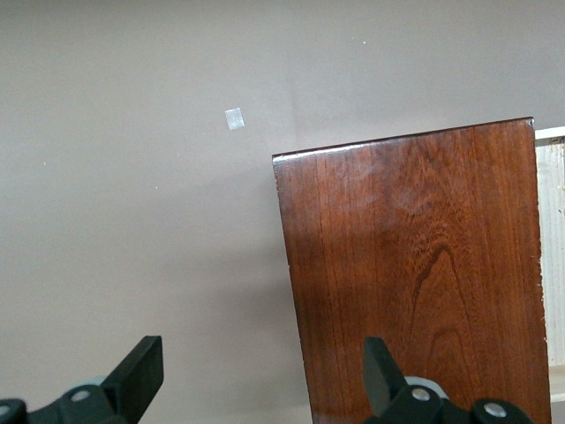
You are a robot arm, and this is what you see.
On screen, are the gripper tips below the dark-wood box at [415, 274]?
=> yes
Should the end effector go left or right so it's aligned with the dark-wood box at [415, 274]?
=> right
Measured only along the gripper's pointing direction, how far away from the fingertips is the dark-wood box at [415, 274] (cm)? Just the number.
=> 18.2
